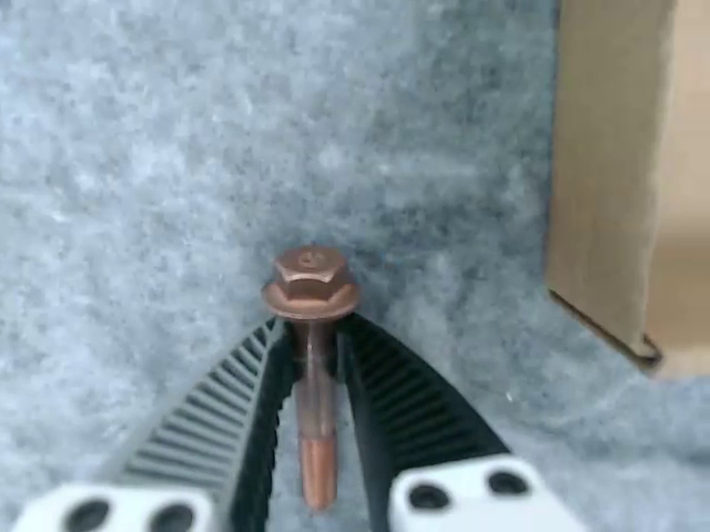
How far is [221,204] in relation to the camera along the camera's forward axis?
121 millimetres

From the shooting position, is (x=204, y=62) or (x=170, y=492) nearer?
(x=170, y=492)

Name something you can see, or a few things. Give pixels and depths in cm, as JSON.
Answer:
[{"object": "bolt", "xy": [312, 293], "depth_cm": 10.8}]

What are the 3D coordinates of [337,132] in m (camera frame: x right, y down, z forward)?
(-0.004, -0.032, 0.119)

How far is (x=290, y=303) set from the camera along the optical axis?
10.8cm

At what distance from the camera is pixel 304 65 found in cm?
11.5

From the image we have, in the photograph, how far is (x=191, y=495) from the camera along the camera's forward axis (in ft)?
0.23

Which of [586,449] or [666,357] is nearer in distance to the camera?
[666,357]

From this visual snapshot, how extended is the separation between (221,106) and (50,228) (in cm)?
5.0

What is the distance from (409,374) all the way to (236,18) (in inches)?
3.40

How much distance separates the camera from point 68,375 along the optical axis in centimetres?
12.8

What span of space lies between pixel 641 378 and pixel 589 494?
0.04 m

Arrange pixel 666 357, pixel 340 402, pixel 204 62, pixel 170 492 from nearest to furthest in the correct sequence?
pixel 170 492 → pixel 666 357 → pixel 204 62 → pixel 340 402

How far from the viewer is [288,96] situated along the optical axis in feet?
0.38

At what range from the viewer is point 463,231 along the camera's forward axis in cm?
12.7

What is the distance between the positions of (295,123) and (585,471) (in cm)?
12.7

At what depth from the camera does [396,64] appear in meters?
0.12

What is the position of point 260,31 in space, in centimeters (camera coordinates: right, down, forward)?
(-2.1, -5.3, 11.3)
